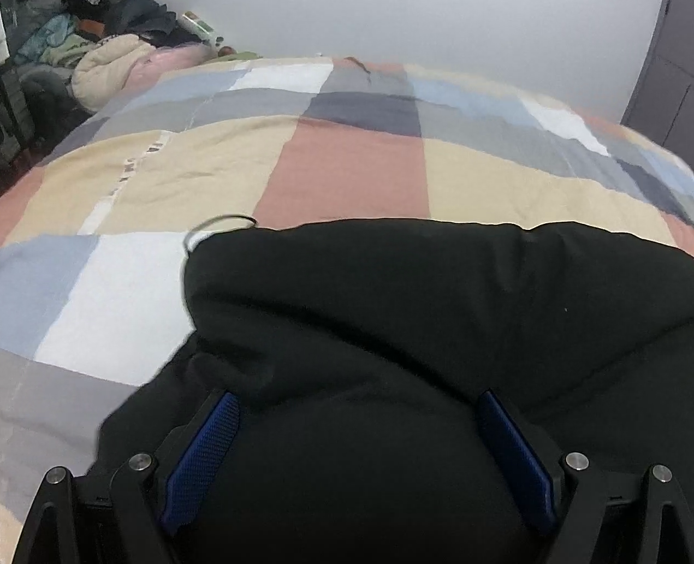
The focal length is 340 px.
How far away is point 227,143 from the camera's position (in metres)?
0.411

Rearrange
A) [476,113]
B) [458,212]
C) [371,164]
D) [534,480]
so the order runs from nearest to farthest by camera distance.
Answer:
1. [534,480]
2. [458,212]
3. [371,164]
4. [476,113]

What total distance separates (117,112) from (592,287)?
0.827 metres

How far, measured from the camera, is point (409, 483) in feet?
0.269

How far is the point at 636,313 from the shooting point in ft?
0.350

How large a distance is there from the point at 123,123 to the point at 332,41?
1263 mm

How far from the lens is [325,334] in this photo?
0.118 meters

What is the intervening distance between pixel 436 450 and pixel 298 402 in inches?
1.93

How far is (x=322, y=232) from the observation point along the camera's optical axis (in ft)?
0.429

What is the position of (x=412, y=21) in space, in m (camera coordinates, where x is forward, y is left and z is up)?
(1.214, -0.296, 1.239)

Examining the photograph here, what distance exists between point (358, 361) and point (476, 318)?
45 millimetres

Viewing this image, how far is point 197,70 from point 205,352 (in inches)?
32.34

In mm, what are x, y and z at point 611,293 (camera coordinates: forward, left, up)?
(111, -113, -3)

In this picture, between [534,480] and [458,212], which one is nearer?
[534,480]

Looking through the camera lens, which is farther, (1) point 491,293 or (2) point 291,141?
(2) point 291,141

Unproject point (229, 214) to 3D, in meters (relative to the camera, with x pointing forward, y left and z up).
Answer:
(0.325, 0.120, 0.070)

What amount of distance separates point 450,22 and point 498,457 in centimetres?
175.1

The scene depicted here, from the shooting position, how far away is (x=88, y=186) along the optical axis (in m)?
0.360

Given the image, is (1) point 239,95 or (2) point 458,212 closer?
(2) point 458,212

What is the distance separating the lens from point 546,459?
68mm

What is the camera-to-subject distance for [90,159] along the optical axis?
1.323ft

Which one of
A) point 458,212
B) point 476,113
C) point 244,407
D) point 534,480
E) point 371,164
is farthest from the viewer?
point 476,113

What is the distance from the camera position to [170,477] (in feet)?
0.211
